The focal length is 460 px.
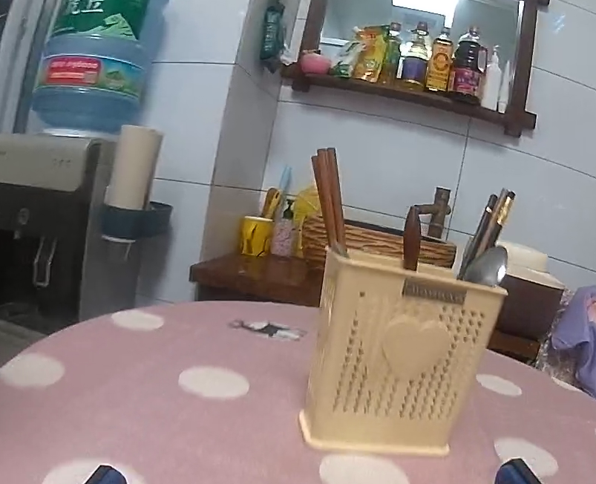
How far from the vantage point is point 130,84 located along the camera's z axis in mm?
932

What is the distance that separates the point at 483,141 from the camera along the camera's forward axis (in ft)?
4.290

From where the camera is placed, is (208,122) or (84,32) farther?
(208,122)

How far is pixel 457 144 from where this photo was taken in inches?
52.16

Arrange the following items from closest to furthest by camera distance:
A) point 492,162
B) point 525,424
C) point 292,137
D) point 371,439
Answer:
point 371,439
point 525,424
point 492,162
point 292,137

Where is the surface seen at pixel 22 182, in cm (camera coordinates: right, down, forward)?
(-56.7, -15.0, 82.3)

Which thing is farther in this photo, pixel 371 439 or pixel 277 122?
pixel 277 122

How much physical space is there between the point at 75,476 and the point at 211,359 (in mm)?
250

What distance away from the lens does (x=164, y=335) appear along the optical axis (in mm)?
536

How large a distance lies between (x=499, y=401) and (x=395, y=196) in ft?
3.066

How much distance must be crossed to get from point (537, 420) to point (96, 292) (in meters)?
0.870

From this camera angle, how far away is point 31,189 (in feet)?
2.706

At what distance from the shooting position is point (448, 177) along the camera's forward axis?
4.386 ft

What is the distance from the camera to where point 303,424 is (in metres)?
0.366

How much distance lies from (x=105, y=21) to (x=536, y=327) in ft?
3.688

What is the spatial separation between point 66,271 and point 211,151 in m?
0.428

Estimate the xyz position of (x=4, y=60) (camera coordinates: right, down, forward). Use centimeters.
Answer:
(-71.2, -49.0, 89.3)

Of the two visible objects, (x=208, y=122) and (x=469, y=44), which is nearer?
(x=208, y=122)

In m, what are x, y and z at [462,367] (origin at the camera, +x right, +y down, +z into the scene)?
(0.134, 0.099, 0.343)

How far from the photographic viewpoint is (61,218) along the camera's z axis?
82.3 cm

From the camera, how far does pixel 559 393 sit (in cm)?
56.9

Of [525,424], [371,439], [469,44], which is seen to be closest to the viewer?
[371,439]

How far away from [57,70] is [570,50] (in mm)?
1459
